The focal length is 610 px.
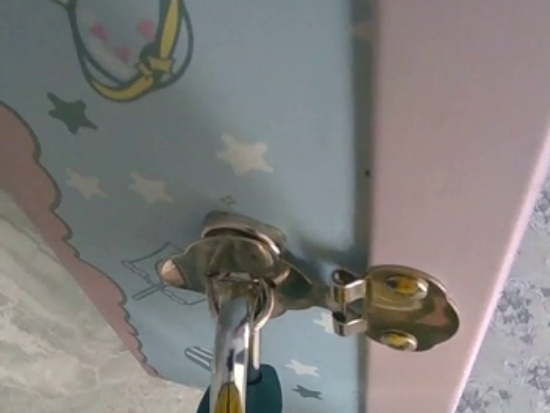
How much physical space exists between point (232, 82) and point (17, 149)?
0.040 meters

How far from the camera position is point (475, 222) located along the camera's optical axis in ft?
0.240

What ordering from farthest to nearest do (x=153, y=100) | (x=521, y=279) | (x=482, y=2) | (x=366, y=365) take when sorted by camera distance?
1. (x=521, y=279)
2. (x=366, y=365)
3. (x=153, y=100)
4. (x=482, y=2)

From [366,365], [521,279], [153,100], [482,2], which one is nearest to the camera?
[482,2]

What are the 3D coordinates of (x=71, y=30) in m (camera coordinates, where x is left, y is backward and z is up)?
(0.023, -0.067, 0.019)

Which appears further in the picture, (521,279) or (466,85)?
(521,279)

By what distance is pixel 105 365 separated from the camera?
0.627 ft

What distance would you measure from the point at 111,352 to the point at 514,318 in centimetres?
53.7

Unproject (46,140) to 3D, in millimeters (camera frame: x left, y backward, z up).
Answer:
(32, -84, 9)

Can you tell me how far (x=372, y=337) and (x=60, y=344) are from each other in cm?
10.5

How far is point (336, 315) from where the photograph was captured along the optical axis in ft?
0.308

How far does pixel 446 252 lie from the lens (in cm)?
7.9

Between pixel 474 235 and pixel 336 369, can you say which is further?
pixel 336 369

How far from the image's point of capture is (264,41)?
6.2 centimetres

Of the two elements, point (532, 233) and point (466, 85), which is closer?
point (466, 85)

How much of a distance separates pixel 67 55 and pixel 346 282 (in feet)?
0.157

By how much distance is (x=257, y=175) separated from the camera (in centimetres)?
7.8

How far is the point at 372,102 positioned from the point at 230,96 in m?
0.016

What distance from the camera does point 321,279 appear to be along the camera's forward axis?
0.093 m

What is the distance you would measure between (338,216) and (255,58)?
2.5 cm

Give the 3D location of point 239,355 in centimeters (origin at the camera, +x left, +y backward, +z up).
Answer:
(0.5, -7.9, -1.9)

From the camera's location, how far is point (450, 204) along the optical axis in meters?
0.072

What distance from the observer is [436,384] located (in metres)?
0.108
